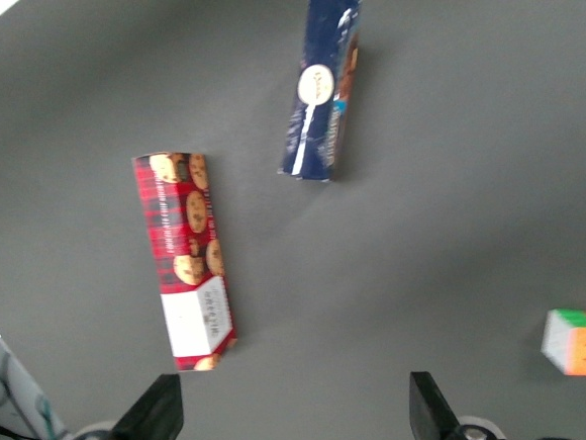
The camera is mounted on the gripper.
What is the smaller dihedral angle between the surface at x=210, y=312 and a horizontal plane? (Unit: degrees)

85

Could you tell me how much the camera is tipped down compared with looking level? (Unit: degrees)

80

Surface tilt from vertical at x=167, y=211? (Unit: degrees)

88

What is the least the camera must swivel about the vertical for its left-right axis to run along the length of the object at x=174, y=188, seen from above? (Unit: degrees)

81

